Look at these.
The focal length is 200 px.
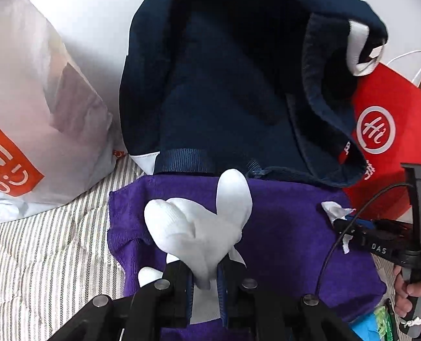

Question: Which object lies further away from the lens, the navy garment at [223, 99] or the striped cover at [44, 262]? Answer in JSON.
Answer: {"value": "navy garment"}

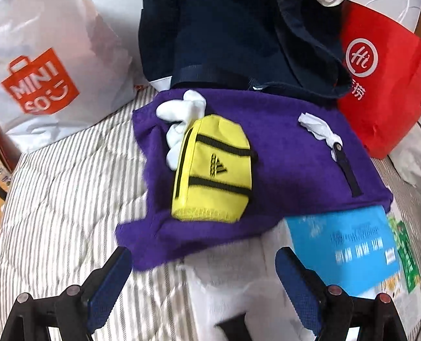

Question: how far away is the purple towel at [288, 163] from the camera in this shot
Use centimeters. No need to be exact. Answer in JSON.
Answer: {"value_cm": 26}

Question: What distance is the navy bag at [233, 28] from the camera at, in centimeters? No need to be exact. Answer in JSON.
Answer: {"value_cm": 28}

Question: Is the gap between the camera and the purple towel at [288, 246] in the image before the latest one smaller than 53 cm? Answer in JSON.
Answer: {"value": true}

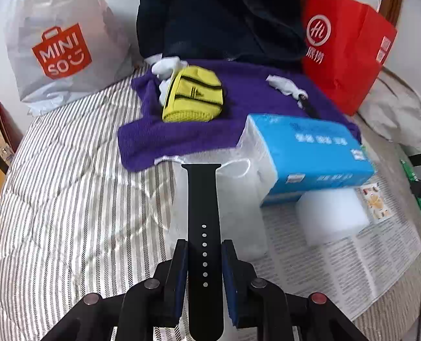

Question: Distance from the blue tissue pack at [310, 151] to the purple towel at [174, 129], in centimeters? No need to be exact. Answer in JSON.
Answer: {"value_cm": 14}

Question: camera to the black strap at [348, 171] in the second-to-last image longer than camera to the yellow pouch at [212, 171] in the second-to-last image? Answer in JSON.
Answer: {"value": true}

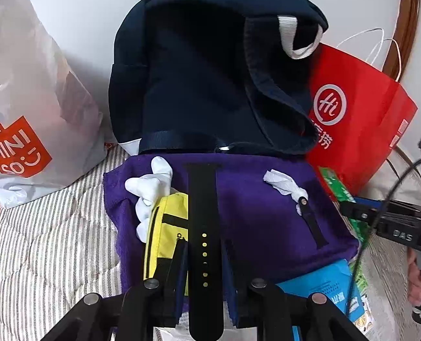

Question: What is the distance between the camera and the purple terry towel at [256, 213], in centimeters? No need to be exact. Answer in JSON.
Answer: {"value_cm": 29}

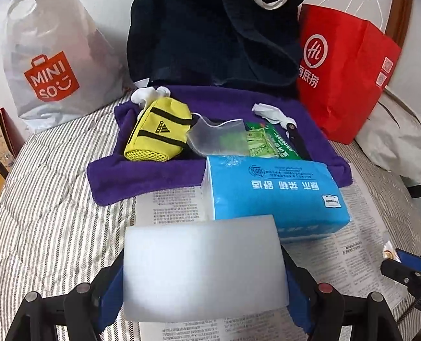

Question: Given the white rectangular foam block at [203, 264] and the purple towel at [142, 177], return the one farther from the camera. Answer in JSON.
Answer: {"value": "purple towel"}

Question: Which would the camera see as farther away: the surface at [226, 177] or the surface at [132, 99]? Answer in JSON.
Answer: {"value": "surface at [132, 99]"}

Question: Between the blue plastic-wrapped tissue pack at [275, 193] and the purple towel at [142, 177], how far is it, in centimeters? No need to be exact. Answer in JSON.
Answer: {"value_cm": 15}

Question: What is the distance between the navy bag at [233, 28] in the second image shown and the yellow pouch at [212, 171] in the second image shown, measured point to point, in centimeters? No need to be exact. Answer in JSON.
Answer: {"value_cm": 27}

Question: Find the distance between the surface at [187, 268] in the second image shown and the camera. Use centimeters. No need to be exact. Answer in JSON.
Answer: {"value_cm": 17}

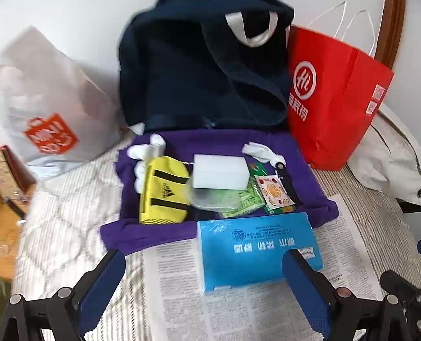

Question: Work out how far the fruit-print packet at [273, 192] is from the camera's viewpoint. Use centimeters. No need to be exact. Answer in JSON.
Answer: {"value_cm": 32}

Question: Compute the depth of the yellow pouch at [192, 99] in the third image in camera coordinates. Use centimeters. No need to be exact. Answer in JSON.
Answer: {"value_cm": 23}

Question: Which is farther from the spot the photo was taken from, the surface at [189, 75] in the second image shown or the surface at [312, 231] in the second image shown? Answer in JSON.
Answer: {"value": "surface at [189, 75] in the second image shown"}

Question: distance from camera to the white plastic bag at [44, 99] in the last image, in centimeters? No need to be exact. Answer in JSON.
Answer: {"value_cm": 21}

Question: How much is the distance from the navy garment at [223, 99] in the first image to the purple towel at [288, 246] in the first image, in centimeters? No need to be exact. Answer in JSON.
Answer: {"value_cm": 22}

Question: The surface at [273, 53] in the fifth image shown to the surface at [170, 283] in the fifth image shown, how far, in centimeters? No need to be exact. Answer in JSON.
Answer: {"value_cm": 41}

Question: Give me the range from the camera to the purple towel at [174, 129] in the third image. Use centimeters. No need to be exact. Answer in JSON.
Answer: {"value_cm": 21}

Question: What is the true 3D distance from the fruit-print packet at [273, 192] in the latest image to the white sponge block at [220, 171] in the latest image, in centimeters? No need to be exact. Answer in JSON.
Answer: {"value_cm": 10}

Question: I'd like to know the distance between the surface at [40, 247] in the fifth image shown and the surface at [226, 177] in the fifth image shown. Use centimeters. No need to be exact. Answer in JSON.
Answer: {"value_cm": 24}

